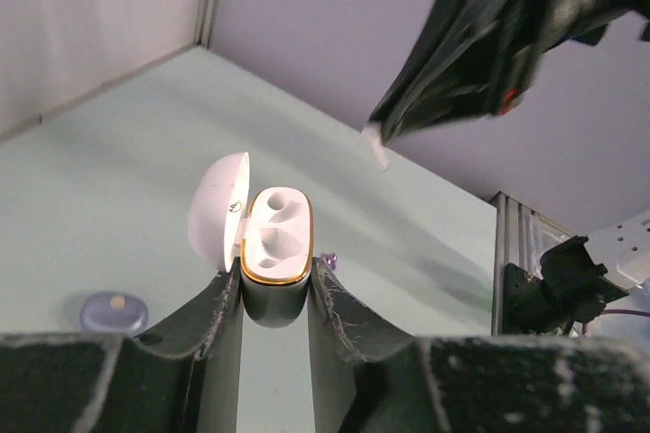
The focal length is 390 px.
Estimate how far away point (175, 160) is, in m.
0.582
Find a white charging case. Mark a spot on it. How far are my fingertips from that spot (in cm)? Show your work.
Where the fingertips would meet: at (279, 266), depth ≈ 14.9 cm
White charging case: at (265, 236), depth ≈ 13.0 cm
Forward = object depth - fingertip depth = 13.0 - 14.9 = -1.9 cm
Right of the fingertips ≈ -0.4 cm
Down from the fingertips ≈ -1.2 cm
Straight-line distance = √(forward² + right² + down²) = √((-1.9)² + (-0.4)² + (-1.2)²) = 2.3 cm
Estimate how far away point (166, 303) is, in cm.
43.2
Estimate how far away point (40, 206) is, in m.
0.463
